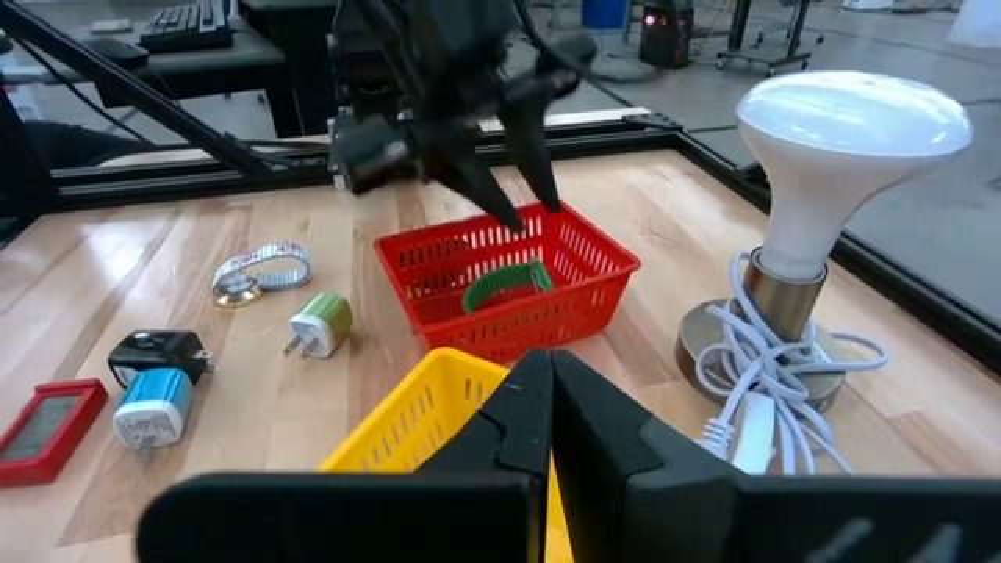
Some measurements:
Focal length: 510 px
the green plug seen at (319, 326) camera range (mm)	330
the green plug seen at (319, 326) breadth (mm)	41
